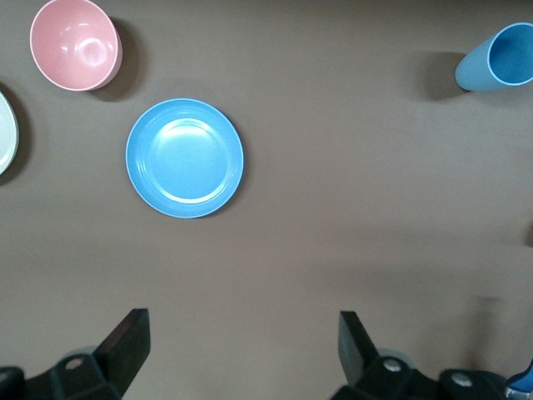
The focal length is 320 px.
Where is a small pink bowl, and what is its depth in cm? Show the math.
Location: (74, 43)
Edges: (30, 45), (121, 45)
Apparent size = 121 − 30 = 91 px
True size ≈ 14.4 cm
Depth = focal length × true size ÷ apparent size = 320 × 14.4 ÷ 91 = 50.6 cm
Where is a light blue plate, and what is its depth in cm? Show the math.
Location: (183, 157)
Edges: (125, 158), (244, 158)
Apparent size = 244 − 125 = 119 px
True size ≈ 20.0 cm
Depth = focal length × true size ÷ apparent size = 320 × 20.0 ÷ 119 = 53.8 cm
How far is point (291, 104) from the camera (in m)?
0.533
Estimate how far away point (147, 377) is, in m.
0.623
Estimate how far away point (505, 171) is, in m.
0.534
